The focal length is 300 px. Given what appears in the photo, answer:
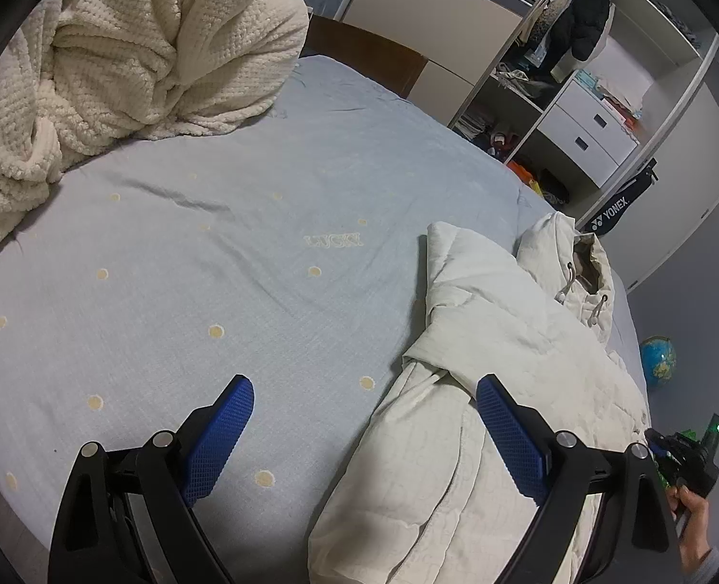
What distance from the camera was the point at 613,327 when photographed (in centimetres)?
56.5

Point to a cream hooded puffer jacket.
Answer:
(485, 369)

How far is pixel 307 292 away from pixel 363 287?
60 millimetres

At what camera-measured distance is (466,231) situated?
393 mm

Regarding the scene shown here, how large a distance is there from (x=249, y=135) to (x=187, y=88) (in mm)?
144

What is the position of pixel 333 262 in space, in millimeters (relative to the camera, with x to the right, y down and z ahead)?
(-27, -31, 303)

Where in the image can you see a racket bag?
[620, 205]

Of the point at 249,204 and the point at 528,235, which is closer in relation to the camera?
the point at 249,204

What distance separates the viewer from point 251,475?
15.3 cm

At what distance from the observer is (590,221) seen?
1.545 metres

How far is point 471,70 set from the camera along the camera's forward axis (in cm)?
109.0

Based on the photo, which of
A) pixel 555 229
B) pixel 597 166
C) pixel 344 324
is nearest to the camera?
pixel 344 324

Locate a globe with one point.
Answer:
[657,361]

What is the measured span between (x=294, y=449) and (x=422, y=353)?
123mm

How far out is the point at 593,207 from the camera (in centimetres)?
115.8

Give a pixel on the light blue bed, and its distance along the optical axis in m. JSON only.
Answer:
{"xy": [222, 225], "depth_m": 0.276}

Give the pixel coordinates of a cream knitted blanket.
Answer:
[102,67]

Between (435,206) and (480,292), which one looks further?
(435,206)

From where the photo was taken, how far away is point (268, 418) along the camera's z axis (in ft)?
0.607

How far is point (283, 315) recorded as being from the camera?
0.794ft

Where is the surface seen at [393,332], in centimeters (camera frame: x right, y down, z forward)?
(3.2, 3.8, 27.6)

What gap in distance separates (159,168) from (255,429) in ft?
1.101
